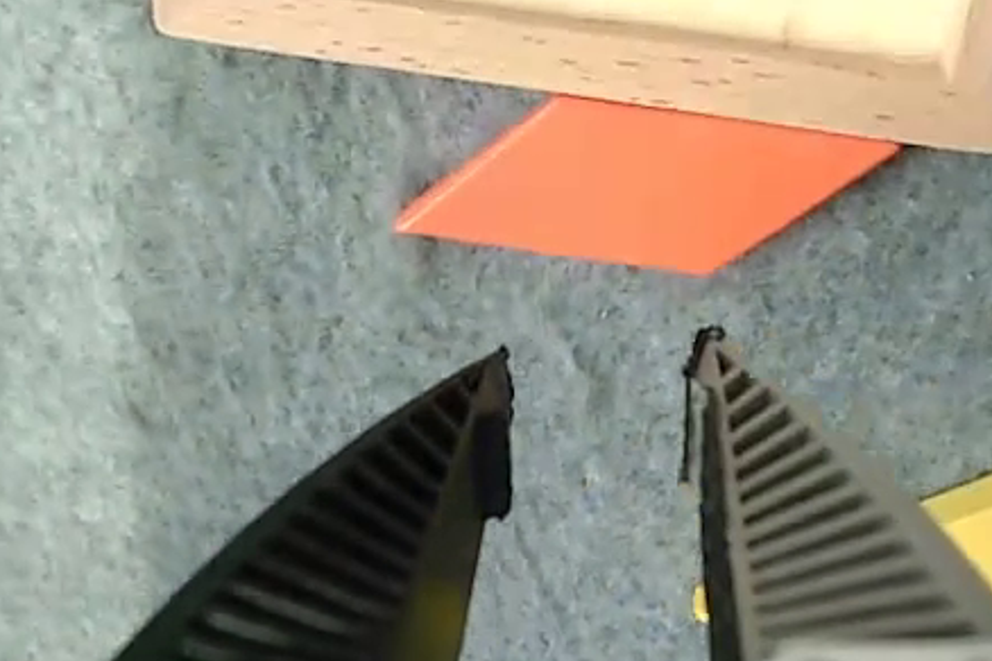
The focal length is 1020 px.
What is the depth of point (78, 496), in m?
0.20
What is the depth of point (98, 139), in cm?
16.7
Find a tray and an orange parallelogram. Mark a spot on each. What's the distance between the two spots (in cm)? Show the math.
Tray: pixel (594, 64), depth ≈ 14.0 cm
Orange parallelogram: pixel (651, 184), depth ≈ 14.6 cm
Difference in the image plane ≈ 1.8 cm
Depth difference = 14.6 − 14.0 = 0.6 cm
Straight-line distance = √(difference in the image plane² + depth difference²) = √(1.8² + 0.6²) = 1.9 cm
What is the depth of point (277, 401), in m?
0.18
